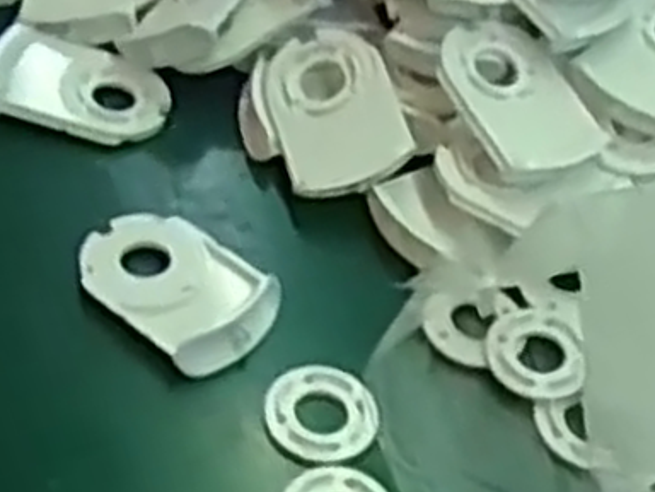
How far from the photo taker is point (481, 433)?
519 mm

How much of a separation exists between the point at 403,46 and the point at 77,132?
158mm

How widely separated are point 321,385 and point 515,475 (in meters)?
0.08

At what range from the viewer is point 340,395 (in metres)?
0.51

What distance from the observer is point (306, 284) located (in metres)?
0.57

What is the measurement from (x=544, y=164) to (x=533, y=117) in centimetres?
2.8

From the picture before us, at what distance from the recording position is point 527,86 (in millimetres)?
579

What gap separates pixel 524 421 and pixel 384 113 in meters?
0.15

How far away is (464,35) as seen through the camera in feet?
1.91

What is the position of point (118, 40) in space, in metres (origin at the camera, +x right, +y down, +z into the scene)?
(-0.103, -0.101, 0.626)

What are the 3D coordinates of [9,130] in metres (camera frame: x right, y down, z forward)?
(-0.148, -0.053, 0.590)

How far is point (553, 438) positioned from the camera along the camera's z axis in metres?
0.52

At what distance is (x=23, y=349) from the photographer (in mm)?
500

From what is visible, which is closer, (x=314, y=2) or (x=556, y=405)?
(x=556, y=405)

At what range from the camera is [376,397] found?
51.3 cm

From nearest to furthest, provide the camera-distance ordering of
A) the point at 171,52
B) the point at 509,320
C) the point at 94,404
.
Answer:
the point at 94,404 < the point at 509,320 < the point at 171,52

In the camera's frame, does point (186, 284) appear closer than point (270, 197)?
Yes

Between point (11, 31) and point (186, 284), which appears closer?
point (186, 284)

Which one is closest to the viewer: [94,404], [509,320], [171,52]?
[94,404]

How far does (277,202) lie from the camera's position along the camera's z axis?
600 millimetres

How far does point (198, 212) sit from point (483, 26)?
157 mm

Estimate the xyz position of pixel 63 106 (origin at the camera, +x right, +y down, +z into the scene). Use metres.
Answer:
(-0.125, -0.066, 0.601)

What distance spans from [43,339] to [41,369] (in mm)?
15
